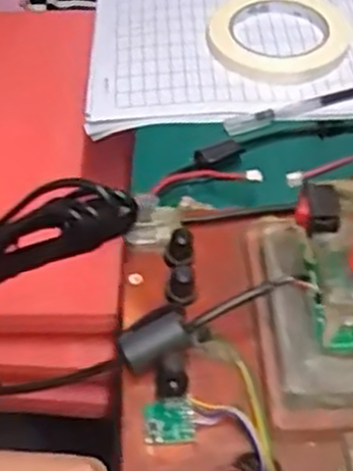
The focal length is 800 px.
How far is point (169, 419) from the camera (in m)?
0.34
